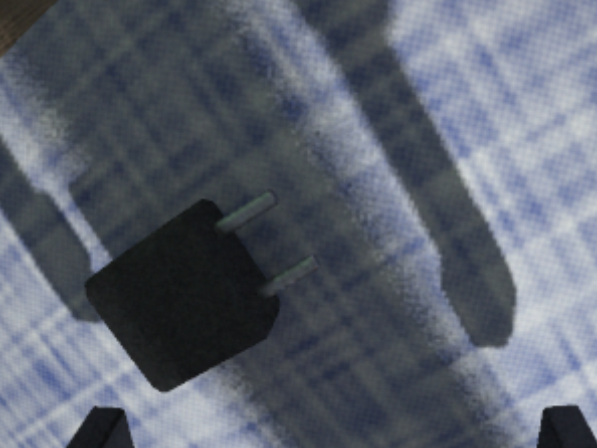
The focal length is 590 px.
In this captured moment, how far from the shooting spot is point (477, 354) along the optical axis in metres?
0.16

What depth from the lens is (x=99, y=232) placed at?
0.547ft

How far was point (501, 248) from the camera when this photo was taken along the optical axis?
14.9cm

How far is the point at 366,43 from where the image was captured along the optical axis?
14.2 centimetres

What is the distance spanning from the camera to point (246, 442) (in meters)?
0.18

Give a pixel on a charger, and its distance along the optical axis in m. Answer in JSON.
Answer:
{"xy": [191, 294], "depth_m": 0.140}

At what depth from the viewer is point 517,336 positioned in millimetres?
155

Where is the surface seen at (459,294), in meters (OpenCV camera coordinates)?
(0.043, 0.019, 0.155)

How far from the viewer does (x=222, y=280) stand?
0.14 m

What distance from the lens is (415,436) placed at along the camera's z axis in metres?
0.17
